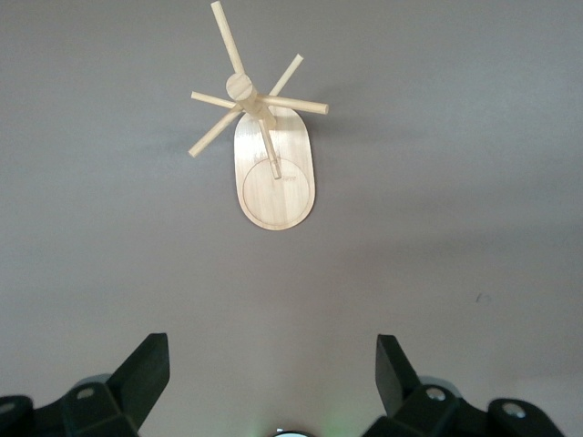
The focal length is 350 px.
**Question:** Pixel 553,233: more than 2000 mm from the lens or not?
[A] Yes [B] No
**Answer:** B

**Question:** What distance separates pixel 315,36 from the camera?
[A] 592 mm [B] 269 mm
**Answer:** A

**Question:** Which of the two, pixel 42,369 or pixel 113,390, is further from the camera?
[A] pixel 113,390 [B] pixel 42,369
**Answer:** B

